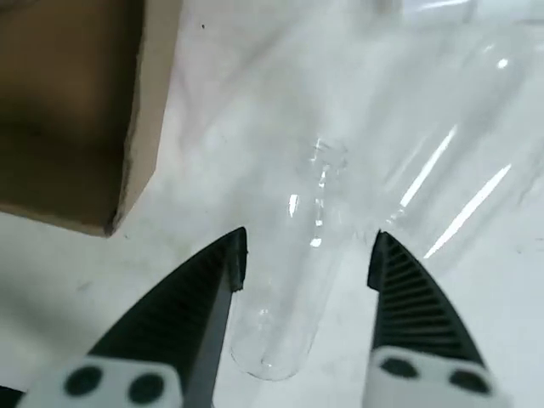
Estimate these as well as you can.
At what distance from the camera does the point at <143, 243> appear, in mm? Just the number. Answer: 200
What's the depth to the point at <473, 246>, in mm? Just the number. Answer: 194
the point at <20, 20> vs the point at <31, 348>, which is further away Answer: point at <31, 348>
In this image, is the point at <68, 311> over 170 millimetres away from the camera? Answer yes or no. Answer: Yes
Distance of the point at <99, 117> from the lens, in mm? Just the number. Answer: 172
